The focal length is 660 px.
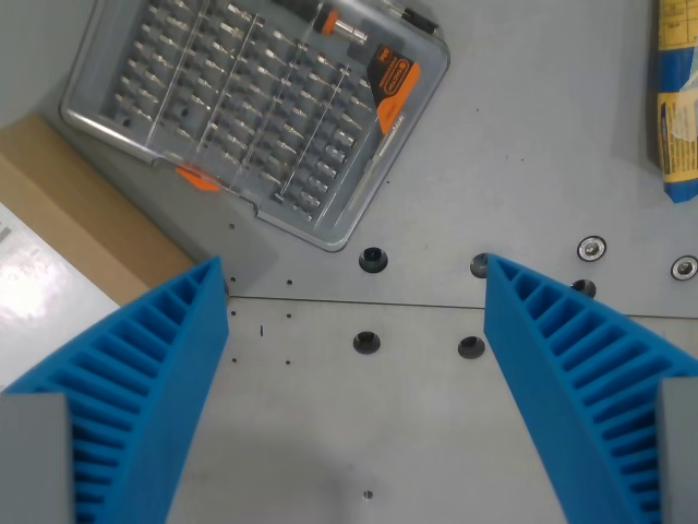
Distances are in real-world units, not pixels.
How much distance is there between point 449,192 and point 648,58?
0.128 metres

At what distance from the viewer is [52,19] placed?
35.2 cm

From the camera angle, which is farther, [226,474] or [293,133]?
[226,474]

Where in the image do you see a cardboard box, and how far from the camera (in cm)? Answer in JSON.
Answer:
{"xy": [82, 224], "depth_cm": 34.2}

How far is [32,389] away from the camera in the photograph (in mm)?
97

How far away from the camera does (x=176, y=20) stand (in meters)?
0.337

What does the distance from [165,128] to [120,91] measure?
0.029 metres

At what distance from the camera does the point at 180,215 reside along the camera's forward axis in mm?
399

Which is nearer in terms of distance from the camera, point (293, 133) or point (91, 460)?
point (91, 460)

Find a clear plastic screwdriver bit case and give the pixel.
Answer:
(256, 104)

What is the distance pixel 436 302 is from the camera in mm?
428

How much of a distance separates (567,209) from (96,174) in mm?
278

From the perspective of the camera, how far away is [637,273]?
41.9 centimetres

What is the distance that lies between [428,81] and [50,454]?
0.967 ft

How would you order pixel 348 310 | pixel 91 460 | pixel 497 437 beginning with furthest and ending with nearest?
pixel 497 437, pixel 348 310, pixel 91 460

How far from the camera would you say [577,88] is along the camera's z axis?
1.209ft

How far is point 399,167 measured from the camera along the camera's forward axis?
0.388 metres

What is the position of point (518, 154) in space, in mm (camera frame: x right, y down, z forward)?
(97, -67, 385)

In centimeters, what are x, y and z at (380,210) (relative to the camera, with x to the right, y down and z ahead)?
(1.7, -3.6, 40.0)
